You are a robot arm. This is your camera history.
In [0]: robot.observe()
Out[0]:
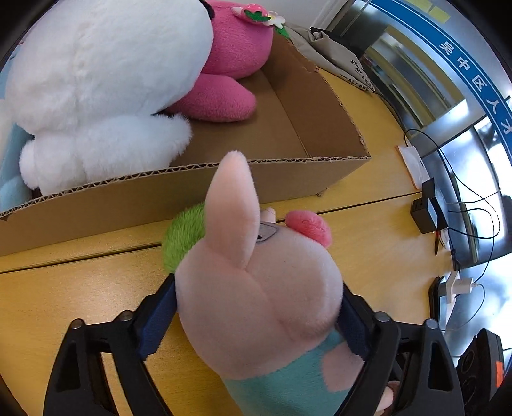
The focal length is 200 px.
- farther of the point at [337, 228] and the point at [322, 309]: The point at [337, 228].
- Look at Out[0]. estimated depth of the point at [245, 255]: 92 millimeters.
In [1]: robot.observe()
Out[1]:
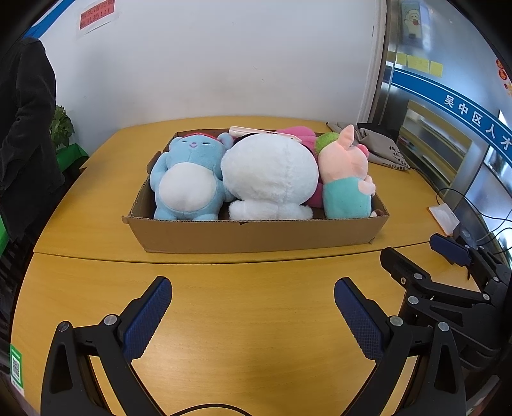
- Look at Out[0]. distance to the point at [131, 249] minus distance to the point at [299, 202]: -78 millimeters.
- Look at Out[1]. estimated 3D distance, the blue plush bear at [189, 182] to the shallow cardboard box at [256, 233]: 133 millimeters.
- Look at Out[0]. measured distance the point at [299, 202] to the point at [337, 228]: 64 millimeters.
